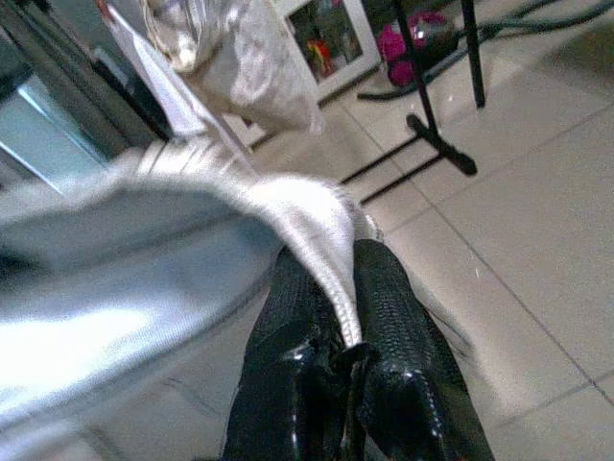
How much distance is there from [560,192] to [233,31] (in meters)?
0.80

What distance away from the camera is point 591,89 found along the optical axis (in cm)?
100.6

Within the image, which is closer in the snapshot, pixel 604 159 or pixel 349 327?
pixel 349 327

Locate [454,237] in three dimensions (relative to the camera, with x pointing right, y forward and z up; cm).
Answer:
(36.1, 95.1, -2.7)

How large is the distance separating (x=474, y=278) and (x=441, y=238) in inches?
5.25

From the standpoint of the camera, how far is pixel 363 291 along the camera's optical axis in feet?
0.22

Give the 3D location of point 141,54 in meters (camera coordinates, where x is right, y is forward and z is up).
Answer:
(-0.333, 0.774, 0.346)

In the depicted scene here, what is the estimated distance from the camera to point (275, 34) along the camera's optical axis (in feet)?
2.62

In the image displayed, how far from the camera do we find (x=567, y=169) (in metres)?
0.91

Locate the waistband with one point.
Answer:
(308, 222)

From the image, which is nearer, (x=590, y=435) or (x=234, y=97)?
(x=590, y=435)

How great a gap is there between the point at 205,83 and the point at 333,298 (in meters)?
0.92

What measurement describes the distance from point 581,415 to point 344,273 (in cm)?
79.5

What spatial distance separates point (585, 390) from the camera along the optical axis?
664mm

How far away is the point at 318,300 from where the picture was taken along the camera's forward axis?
2.47 inches

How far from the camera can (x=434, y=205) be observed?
1036 mm

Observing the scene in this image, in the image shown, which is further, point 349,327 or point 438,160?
point 438,160

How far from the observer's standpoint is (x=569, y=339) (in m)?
0.72
